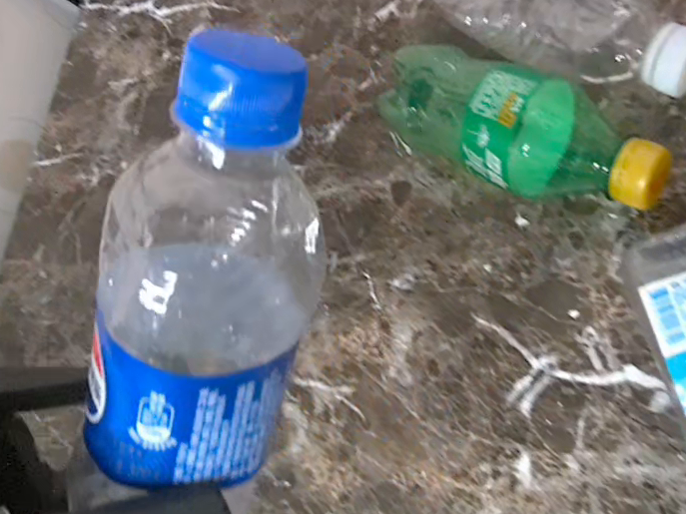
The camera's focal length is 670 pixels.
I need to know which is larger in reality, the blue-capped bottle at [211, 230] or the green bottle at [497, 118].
green bottle
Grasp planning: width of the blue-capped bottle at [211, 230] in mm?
56
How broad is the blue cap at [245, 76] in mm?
29
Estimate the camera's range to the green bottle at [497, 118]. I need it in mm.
337
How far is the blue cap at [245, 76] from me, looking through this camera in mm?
150
